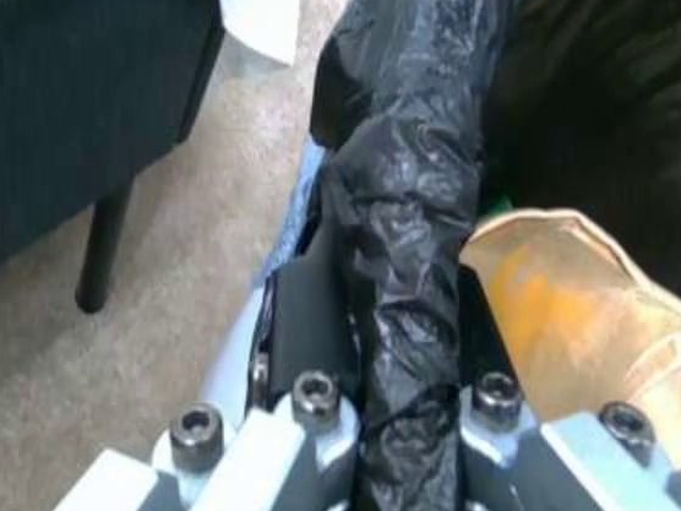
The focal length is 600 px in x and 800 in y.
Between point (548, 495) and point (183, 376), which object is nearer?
point (548, 495)

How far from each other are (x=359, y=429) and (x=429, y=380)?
0.039 feet

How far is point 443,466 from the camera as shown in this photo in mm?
87

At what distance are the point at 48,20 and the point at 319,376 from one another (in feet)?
0.696

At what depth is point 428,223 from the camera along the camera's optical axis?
0.335 ft

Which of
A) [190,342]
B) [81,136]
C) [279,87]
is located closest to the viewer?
[81,136]

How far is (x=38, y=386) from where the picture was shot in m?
0.480

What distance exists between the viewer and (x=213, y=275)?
0.594 metres

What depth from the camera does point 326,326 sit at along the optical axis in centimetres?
10.4

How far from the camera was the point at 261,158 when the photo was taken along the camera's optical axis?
2.213ft

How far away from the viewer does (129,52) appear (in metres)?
0.297

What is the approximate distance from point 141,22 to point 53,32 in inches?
1.93

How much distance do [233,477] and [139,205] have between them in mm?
545

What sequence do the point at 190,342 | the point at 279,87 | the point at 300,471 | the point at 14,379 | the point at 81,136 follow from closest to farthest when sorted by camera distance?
1. the point at 300,471
2. the point at 81,136
3. the point at 14,379
4. the point at 190,342
5. the point at 279,87

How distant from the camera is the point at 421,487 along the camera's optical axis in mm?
85

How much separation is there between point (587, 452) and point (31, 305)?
0.514 metres

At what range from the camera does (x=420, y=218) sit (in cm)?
10.2

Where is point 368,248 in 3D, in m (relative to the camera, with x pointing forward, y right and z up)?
(0.102, 0.005, 0.001)

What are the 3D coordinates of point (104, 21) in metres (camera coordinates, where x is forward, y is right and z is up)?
(0.270, -0.109, 0.081)

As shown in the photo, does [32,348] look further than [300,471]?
Yes

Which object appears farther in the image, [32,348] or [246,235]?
[246,235]

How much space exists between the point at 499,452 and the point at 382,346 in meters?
0.021

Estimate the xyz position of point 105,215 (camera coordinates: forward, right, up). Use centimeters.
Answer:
(44.6, -17.8, 2.3)
